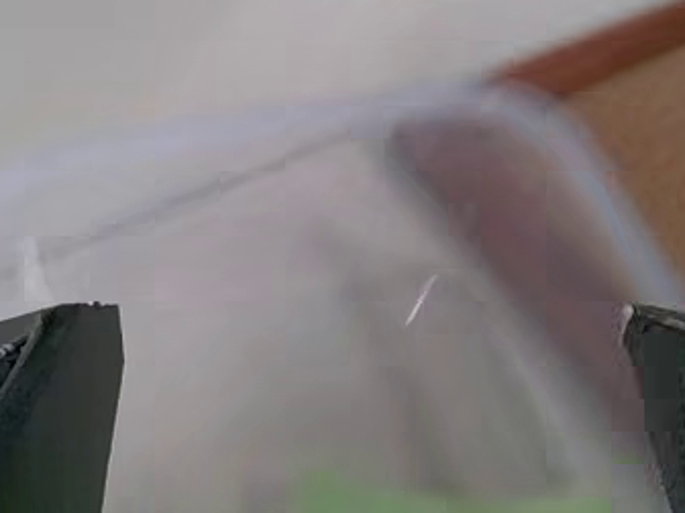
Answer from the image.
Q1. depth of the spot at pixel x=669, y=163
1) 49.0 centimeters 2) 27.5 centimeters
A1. 2

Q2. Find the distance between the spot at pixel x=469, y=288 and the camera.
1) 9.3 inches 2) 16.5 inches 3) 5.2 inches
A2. 1

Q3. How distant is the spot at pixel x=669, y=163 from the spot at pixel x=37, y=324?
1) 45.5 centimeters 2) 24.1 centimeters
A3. 2

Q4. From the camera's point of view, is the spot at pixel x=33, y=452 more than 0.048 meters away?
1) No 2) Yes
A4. 2

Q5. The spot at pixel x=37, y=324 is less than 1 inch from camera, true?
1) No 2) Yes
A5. 1

